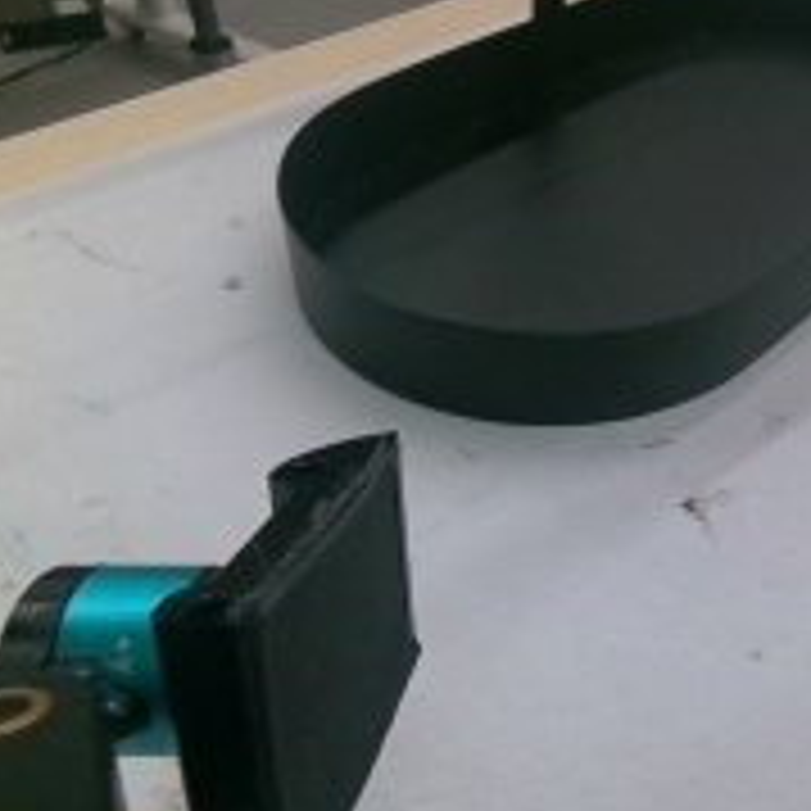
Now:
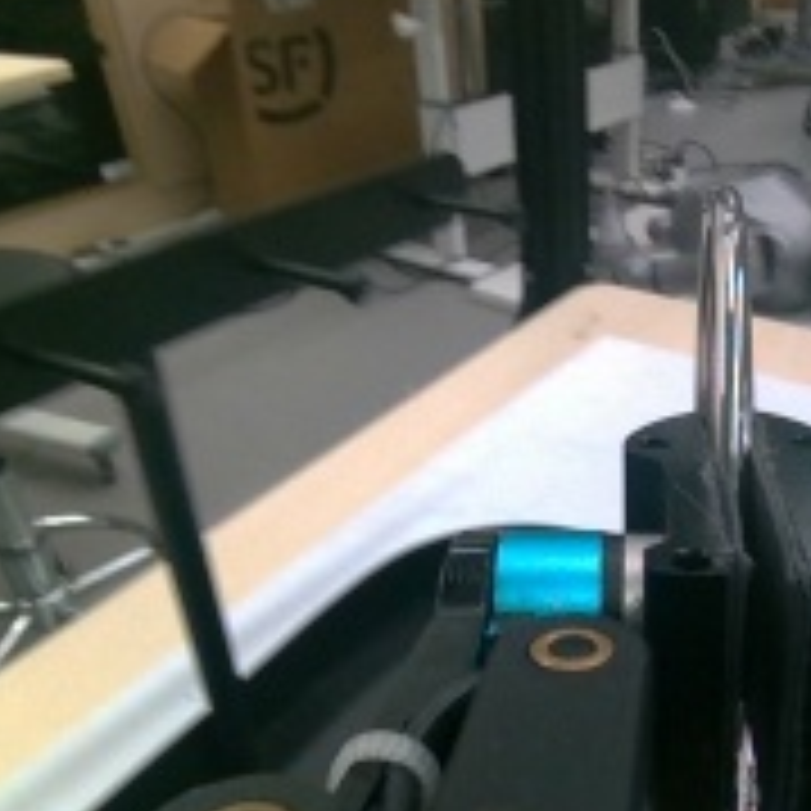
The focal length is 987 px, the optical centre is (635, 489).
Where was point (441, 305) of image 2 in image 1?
hidden
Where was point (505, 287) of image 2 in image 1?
out of view
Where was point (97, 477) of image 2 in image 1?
hidden
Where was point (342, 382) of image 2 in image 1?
hidden
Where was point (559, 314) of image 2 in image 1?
out of view
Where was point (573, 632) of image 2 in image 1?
on the gripper
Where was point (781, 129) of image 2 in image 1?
out of view
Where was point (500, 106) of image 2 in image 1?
out of view
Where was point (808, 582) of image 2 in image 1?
on the gripper
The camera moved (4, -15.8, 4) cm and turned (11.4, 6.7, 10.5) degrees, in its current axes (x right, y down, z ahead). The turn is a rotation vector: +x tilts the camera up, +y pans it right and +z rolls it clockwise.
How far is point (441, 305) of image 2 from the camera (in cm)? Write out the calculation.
Match in image 1: hidden, so can't triangulate
Depth by eye ≈ 220.6 cm
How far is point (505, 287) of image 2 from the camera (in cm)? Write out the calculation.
Match in image 1: out of view, so can't triangulate
Depth by eye ≈ 222.6 cm
